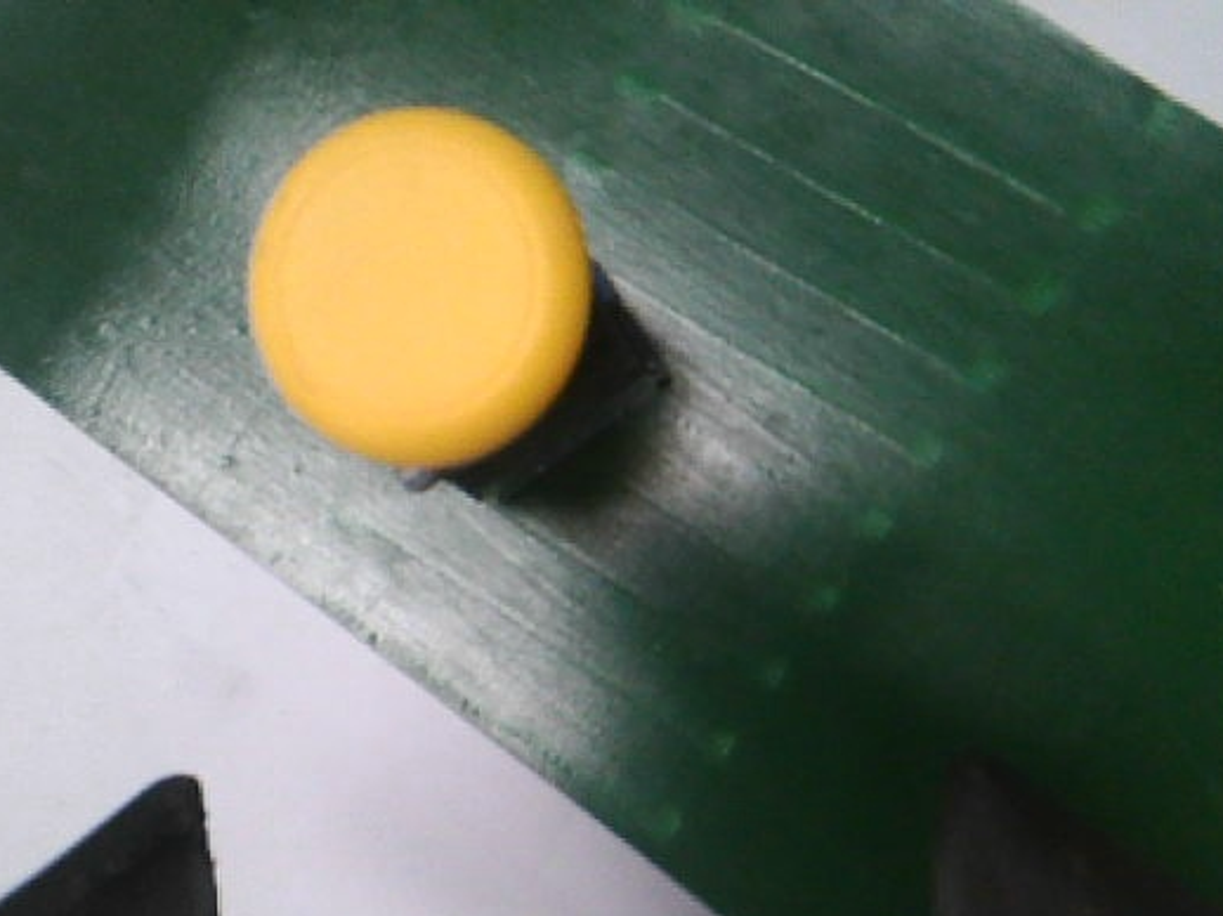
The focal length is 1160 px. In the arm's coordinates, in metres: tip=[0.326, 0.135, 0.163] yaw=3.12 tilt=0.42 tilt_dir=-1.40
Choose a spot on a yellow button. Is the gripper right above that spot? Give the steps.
Yellow button: at (421, 270)
Going straight down, the gripper lands at: (634, 751)
Error right in the image ≈ -0.012 m
Error up in the image ≈ 0.054 m
Image right, in the arm's axes = (cos(yaw), sin(yaw)) = (cos(3.12), sin(3.12)) = (-1.000, 0.022)
Image up, in the arm's axes = (-sin(yaw), cos(yaw)) = (-0.022, -1.000)
Move = error right · image right + error up · image up = -0.012 · (-1.000, 0.022) + 0.054 · (-0.022, -1.000) = (0.011, -0.054) m
Target = tip + move = (0.326, 0.135) + (0.011, -0.054) = (0.337, 0.081) m
Length of the move = √(0.011² + (-0.054)²) = 0.055 m
Lined up (within 0.02 m)? 0.055 ≥ 0.02, so no
